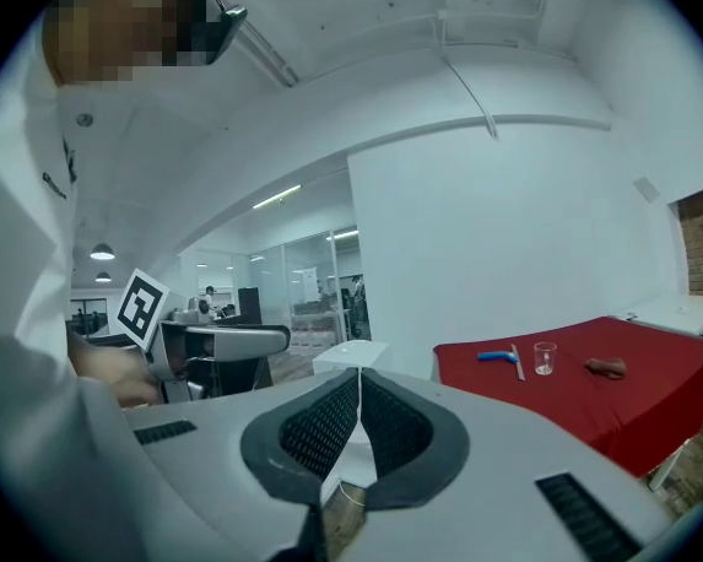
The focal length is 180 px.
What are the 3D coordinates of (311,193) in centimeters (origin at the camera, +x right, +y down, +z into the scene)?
(-89.4, -190.9, 377.1)

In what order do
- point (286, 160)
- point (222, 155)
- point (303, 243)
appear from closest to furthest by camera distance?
point (286, 160), point (222, 155), point (303, 243)

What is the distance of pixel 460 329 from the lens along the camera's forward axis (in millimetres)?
951

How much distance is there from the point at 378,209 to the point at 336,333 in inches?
113.47

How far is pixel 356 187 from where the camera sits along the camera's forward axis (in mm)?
1215

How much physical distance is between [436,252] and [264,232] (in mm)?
4388

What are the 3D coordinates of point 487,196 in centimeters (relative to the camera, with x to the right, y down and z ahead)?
(80.4, -50.2, 88.3)

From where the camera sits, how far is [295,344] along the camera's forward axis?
3665mm

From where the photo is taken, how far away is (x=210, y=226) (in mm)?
2068

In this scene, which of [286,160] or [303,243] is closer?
[286,160]

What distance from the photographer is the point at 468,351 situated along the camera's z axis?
0.80 metres

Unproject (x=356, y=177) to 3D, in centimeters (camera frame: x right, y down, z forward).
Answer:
(3.0, -74.0, 121.5)

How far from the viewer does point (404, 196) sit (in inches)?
42.70

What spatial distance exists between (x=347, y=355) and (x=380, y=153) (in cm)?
129.8

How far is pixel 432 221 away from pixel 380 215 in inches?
12.91

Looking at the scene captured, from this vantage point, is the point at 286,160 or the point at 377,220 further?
the point at 286,160

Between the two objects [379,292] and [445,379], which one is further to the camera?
[379,292]

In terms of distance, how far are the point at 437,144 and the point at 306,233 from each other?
3.24 m

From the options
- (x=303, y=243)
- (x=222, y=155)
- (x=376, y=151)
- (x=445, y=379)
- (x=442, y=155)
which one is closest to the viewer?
(x=445, y=379)

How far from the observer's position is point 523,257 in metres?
0.81

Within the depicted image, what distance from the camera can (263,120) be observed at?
5.171 feet

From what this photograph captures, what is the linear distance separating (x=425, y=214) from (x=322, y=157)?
2.939 feet

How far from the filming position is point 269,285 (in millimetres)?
4291
